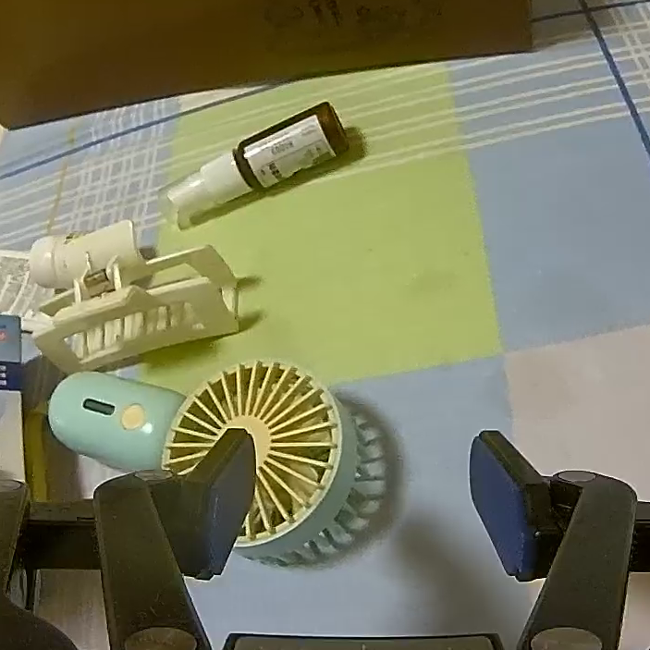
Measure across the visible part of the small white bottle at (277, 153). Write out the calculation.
Real span ≈ 8.8 cm
Edge pixels: (168, 204), (341, 124)
Span in the image = sqrt((341 - 168)^2 + (204 - 124)^2) = 191 px
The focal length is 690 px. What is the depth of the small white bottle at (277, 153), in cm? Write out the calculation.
Depth = focal length * real span / span in the image = 690 * 8.8 / 191 = 31.8 cm
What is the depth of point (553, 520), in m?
0.09
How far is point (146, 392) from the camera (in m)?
0.24
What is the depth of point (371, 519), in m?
0.22
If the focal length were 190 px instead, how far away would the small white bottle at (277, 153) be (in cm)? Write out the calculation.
Depth = focal length * real span / span in the image = 190 * 8.8 / 191 = 8.8 cm
